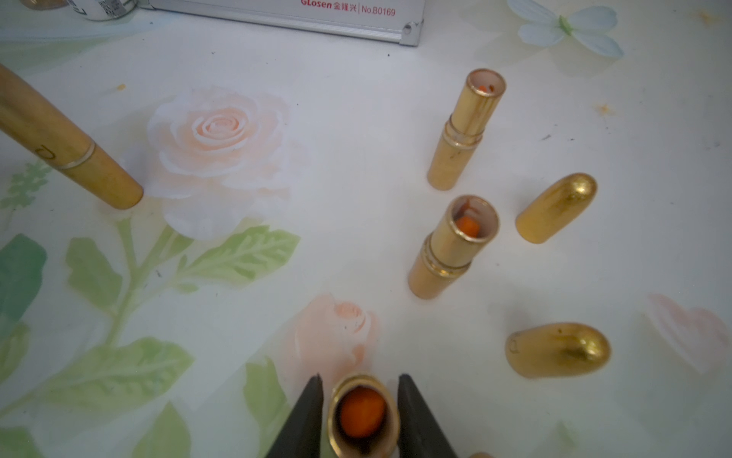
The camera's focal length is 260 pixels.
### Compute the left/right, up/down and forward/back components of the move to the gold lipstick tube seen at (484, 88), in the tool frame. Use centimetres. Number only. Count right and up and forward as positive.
(5.2, 9.3, 6.1)

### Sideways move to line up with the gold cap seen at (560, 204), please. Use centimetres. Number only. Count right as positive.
9.5

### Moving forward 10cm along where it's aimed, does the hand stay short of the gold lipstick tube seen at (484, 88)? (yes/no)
No.

